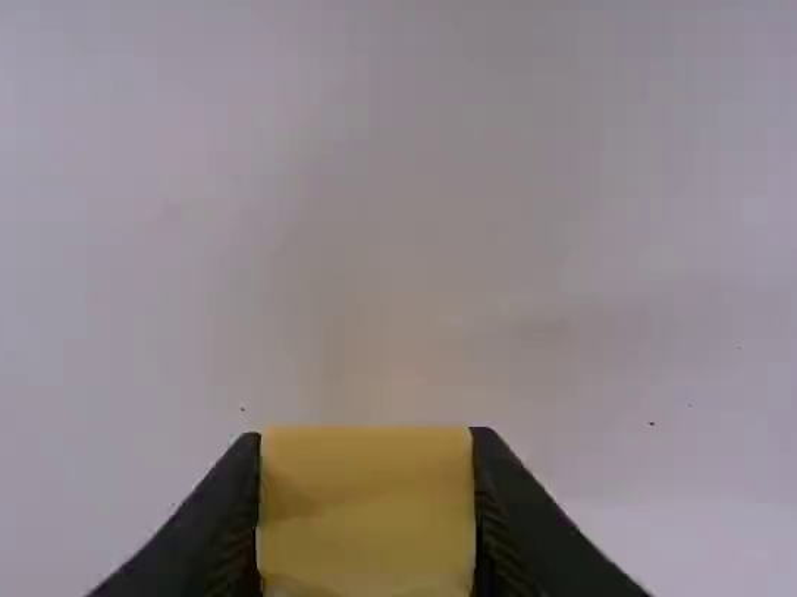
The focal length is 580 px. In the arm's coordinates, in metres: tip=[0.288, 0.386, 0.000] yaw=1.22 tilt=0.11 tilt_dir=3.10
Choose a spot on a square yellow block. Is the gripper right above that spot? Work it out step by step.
Square yellow block: pixel (366, 509)
Spot straight below the gripper: (374, 462)
Gap right in the image ≈ -0.001 m
Gap up in the image ≈ 0.002 m
Image right, in the arm's axes = (cos(yaw), sin(yaw)) = (cos(1.22), sin(1.22)) = (0.344, 0.939)
Image up, in the arm's axes = (-sin(yaw), cos(yaw)) = (-0.939, 0.344)
Move = gap right × image right + gap up × image up = -0.001 × (0.344, 0.939) + 0.002 × (-0.939, 0.344) = (-0.002, 0.000) m
Goal = tip + move = (0.288, 0.386) + (-0.002, 0.000) = (0.286, 0.386) m
Length of the move = √((-0.002)² + 0.000²) = 0.002 m
Lined up (within 0.02 m)? 0.002 < 0.02, so yes
